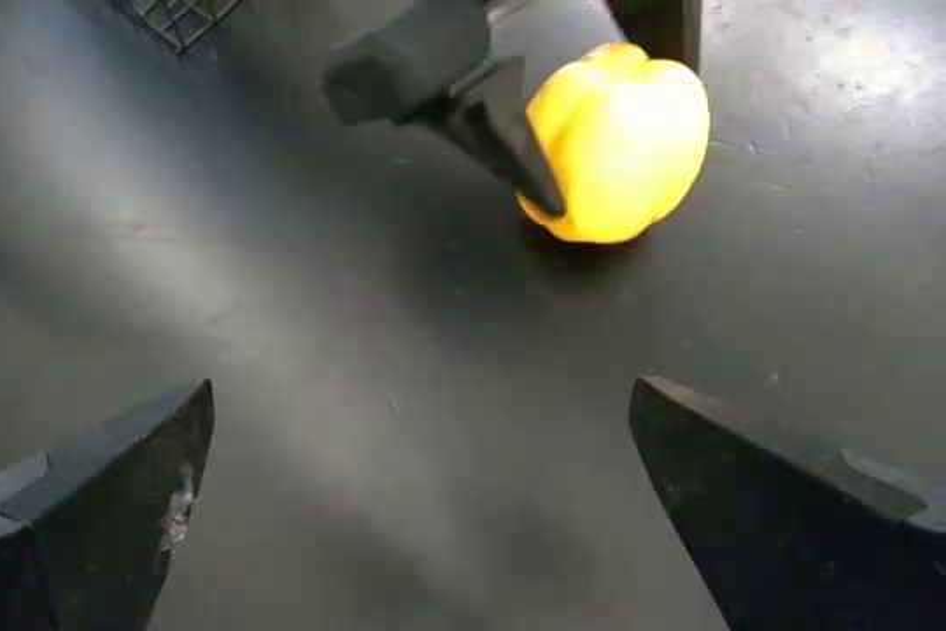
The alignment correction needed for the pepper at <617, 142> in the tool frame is 0.083m right and 0.040m up.
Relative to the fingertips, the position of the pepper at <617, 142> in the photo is higher.
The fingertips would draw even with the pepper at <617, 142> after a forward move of 0.151m.
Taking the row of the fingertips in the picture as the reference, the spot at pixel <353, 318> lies above it.
